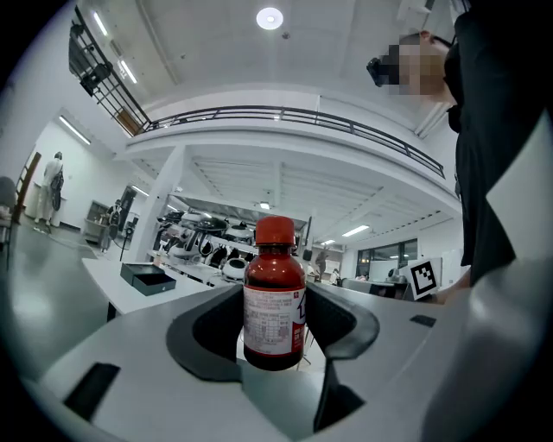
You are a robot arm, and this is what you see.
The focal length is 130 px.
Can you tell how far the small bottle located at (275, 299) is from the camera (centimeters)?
around 8.9cm
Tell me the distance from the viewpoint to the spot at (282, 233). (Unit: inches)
around 4.1in
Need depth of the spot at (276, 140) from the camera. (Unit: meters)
around 1.534m
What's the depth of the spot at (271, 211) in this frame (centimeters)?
around 137.7cm
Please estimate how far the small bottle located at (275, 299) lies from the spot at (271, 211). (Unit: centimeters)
around 129.7cm
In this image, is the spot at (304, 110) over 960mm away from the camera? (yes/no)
yes
